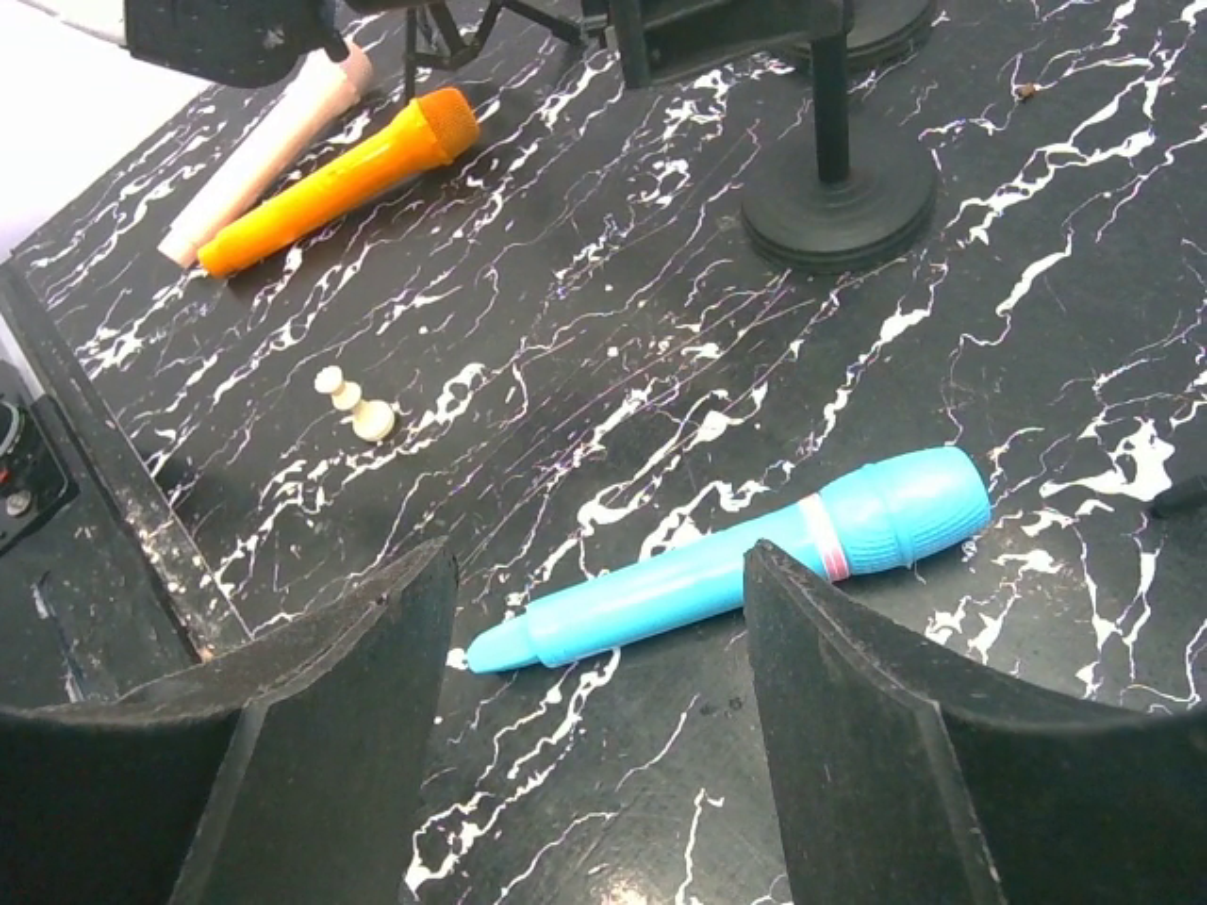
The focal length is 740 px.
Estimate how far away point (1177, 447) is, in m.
0.313
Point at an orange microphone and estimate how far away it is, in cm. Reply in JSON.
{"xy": [434, 131], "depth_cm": 52.0}
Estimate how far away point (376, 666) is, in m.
0.097
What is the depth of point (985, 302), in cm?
37.2
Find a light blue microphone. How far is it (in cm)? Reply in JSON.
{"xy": [898, 510], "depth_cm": 29.4}
